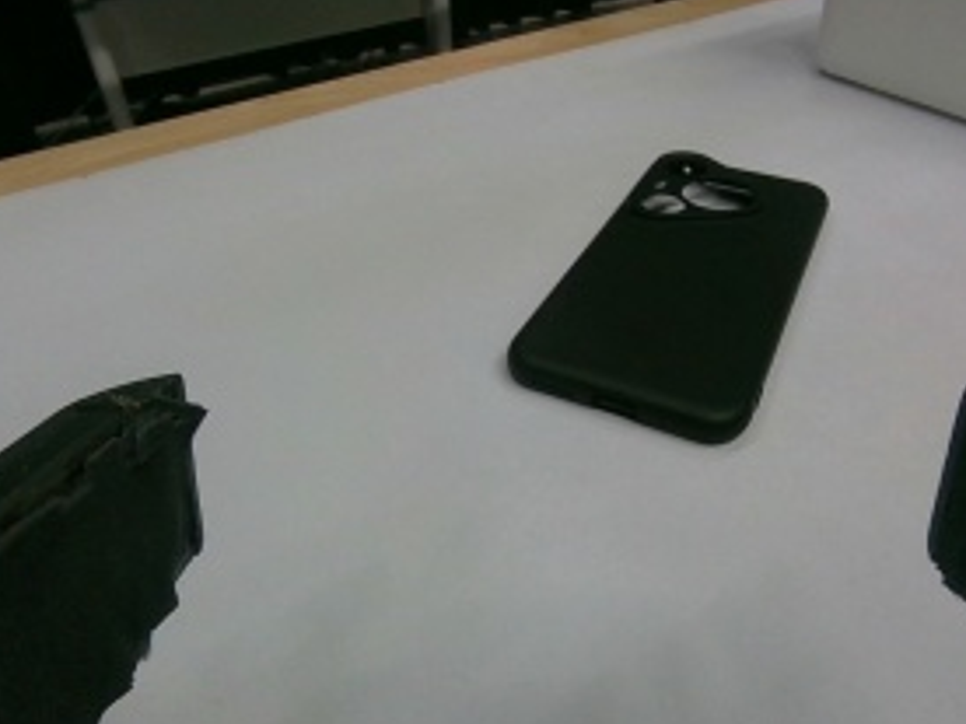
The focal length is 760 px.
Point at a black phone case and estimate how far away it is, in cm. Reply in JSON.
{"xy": [670, 295], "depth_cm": 26.2}
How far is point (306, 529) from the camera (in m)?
0.20
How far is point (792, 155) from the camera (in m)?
0.36
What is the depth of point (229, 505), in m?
0.21
